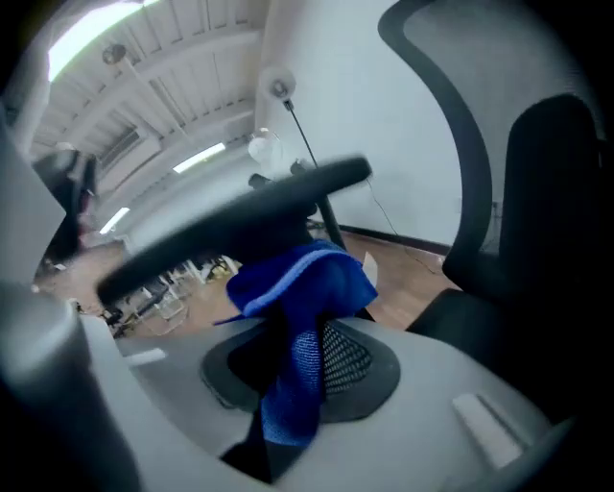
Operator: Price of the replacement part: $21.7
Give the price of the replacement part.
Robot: $21.7
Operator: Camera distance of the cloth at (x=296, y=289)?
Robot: ~99 mm
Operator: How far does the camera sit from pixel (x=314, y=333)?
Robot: ~96 mm
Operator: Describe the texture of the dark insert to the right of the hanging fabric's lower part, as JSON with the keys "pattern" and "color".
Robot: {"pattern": "mesh or grid", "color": "black"}
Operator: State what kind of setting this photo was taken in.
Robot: It was taken indoors, in a room with white walls, a brownish floor and a high ceiling with strip lights.
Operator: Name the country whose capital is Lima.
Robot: Lima is the capital of Peru.
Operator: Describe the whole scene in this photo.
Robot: A wide-angle view shows a blue cloth hanging in front of the camera, with a blurry dark bar above it and pale gray surfaces below. Behind it is a room with a white wall, a wood-toned floor and a ceiling with bright strip lights. A dark curved frame that looks like the back of an office chair is on the right.
